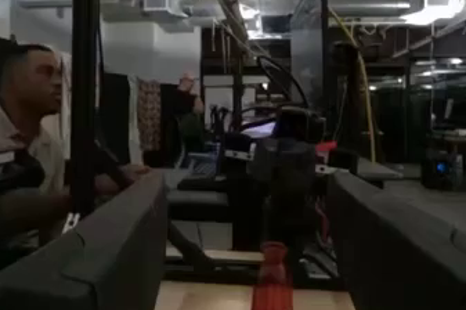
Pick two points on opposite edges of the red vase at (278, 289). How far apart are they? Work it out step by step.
Actual span ~ 5.1 cm
Edges: (255, 289), (292, 289)
Span in the image = 292 - 255 = 37 px
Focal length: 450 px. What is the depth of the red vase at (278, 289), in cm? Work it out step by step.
Depth = focal length * actual span / span in the image = 450 * 5.1 / 37 = 62.0 cm
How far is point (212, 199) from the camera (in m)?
1.146
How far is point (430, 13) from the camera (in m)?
5.326
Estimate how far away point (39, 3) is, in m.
5.147
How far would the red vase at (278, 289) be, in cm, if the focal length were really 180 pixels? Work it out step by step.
Depth = focal length * actual span / span in the image = 180 * 5.1 / 37 = 24.8 cm
